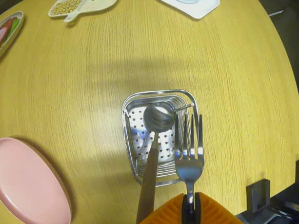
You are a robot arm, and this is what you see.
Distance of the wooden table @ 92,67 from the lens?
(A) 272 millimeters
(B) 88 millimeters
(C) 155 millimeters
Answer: (A) 272 millimeters
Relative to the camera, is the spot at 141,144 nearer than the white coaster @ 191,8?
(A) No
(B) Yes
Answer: (B) Yes
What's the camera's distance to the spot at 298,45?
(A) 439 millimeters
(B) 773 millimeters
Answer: (A) 439 millimeters
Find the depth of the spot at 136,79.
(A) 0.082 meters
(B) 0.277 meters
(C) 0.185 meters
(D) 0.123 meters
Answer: (B) 0.277 meters
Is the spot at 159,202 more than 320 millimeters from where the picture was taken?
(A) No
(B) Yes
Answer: (A) No
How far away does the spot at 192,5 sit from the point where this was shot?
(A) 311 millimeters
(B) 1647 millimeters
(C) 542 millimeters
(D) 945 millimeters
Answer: (A) 311 millimeters
